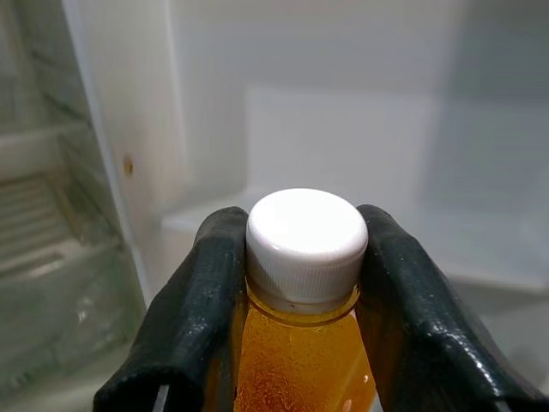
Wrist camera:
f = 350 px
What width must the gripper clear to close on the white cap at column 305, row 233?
1.0in
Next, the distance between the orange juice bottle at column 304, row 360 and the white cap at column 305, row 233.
1.5in
